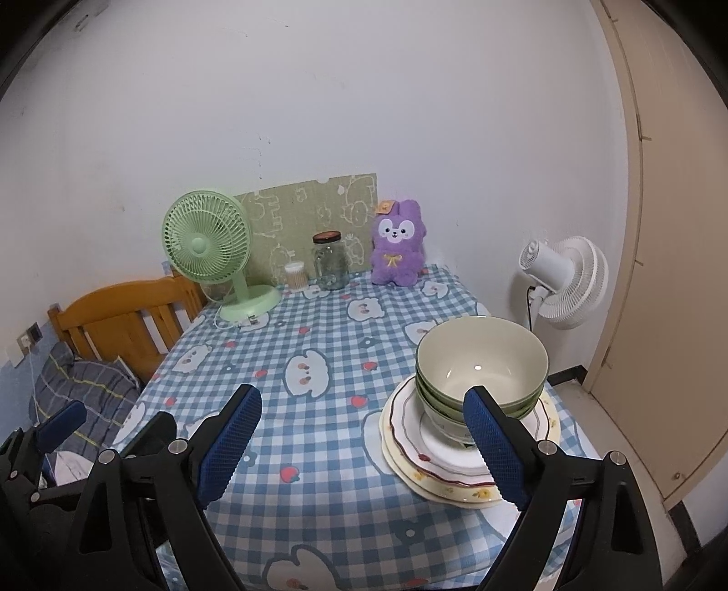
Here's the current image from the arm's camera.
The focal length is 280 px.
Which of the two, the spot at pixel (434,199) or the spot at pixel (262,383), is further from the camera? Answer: The spot at pixel (434,199)
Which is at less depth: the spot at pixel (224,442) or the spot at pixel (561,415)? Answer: The spot at pixel (224,442)
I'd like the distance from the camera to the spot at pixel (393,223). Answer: About 26.5 inches
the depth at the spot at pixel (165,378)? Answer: About 17.4 inches
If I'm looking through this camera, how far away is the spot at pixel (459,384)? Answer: About 10.6 inches
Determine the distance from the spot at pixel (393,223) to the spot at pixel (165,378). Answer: About 24.7 inches
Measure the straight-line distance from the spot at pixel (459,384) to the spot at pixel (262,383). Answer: About 12.3 inches
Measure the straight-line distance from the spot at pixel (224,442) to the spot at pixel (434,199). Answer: About 30.6 inches
